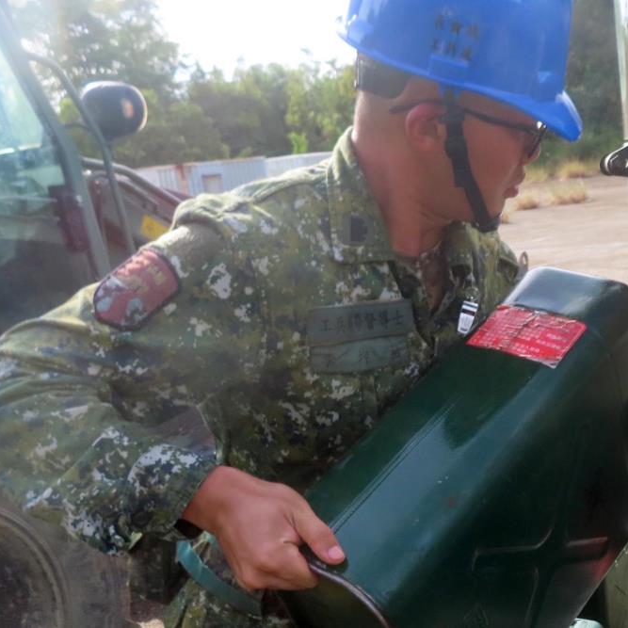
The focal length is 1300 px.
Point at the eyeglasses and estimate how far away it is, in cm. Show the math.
Position in the image: (481, 117)
Opposite edges: (391, 107), (543, 137)
Apparent size = √((543 - 391)² + (137 - 107)²) = 155 px
True size ≈ 13.3 cm
Depth = focal length × true size / apparent size = 1300 × 13.3 / 155 = 111.5 cm
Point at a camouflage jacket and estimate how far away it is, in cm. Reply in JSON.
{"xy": [217, 348], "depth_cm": 105.8}
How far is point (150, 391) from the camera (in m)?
1.06
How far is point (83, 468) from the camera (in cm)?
98.3
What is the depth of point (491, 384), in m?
0.99
